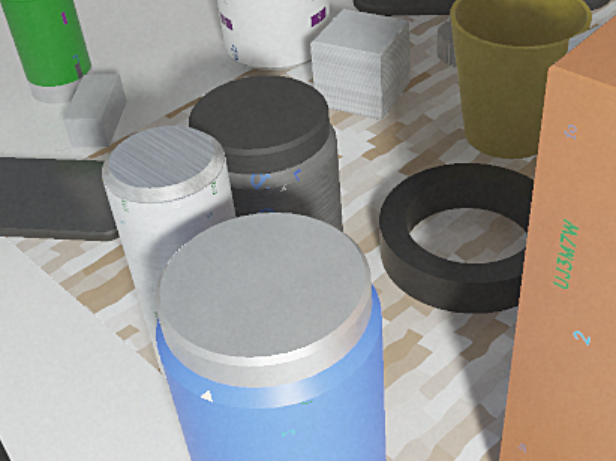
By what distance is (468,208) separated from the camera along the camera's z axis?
539 millimetres

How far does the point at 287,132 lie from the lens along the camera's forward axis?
1.370 feet

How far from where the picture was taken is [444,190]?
52.9 centimetres

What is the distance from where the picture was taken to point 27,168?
59.4 cm

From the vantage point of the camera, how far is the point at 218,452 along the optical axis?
31.5cm

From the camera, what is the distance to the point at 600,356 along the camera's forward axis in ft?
0.97

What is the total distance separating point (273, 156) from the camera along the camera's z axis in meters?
0.41

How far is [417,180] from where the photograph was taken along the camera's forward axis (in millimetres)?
526

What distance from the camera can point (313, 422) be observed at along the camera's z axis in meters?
0.30
